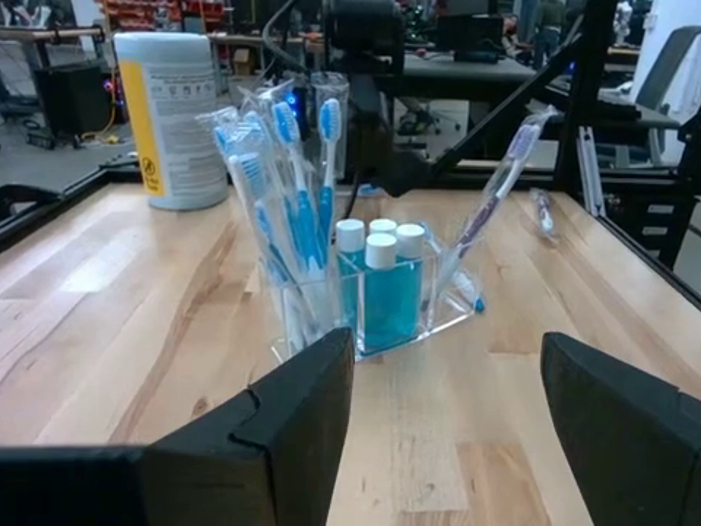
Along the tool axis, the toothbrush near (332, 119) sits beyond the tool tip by 0.26 m.
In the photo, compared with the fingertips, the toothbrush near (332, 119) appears higher.
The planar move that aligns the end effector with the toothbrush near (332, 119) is 0.06 m left and 0.04 m up.
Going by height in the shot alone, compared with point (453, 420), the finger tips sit higher.
